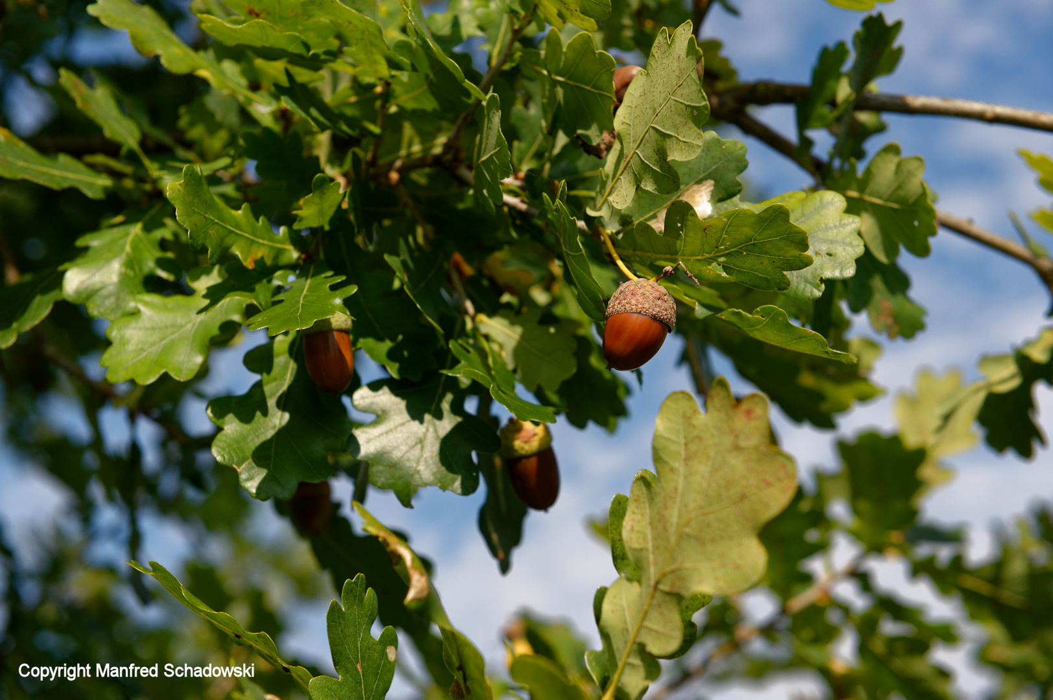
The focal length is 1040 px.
Depth of the acorn cap at (x=643, y=301) from the viewer (inches)? Digits only.
10.6

Depth of the glossy acorn shell at (x=535, y=478) from the viewer (inches)? Digits only.
13.3

Depth of the green oak leaf at (x=724, y=244) from the viewer (inches)? Digits only.
10.5

Depth of the blurred leaf at (x=689, y=521) from the viewer (inches)? Digits only.
9.5

Give me the longest visible dimension of the blurred leaf at (x=689, y=521). Give it in inches. Digits only.
2.9

Length of the acorn cap at (x=643, y=301) (inches)? Digits only.
0.7

